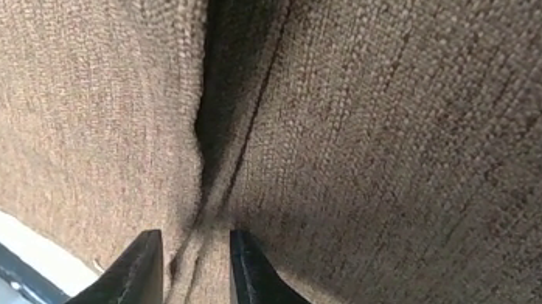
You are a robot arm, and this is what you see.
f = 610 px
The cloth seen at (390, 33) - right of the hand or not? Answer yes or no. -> Yes
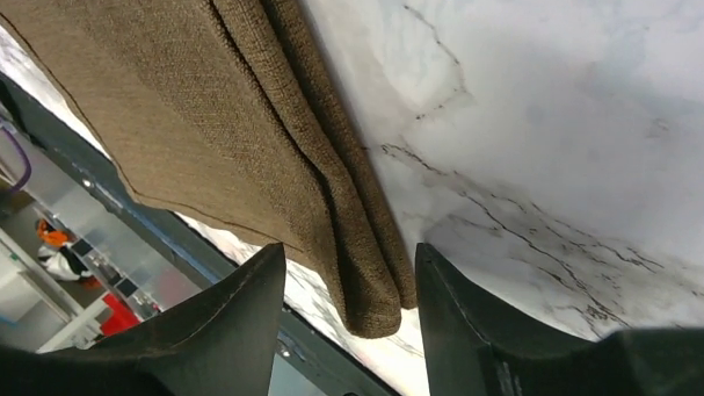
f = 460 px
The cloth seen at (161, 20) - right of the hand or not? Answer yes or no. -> No
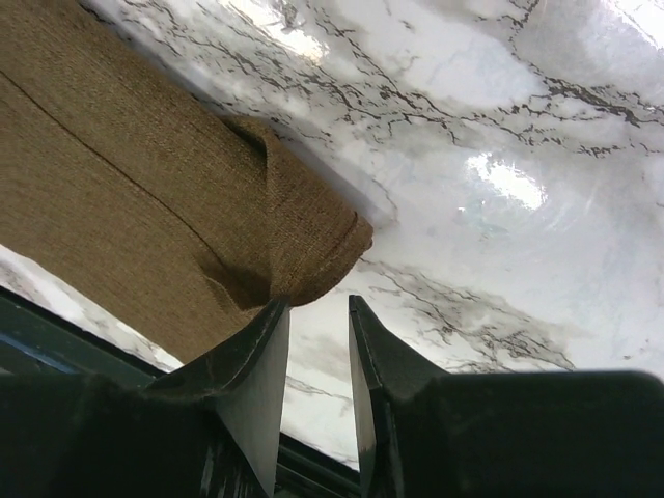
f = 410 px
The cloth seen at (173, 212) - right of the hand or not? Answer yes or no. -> No
